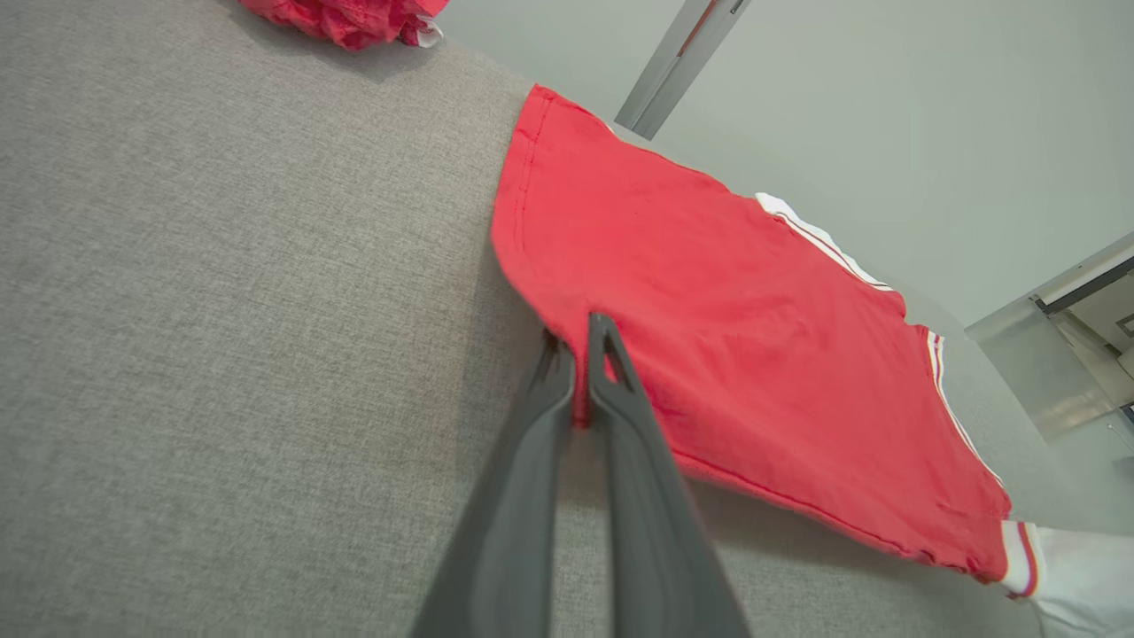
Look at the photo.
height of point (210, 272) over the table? approximately 0.0 cm
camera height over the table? approximately 16.6 cm
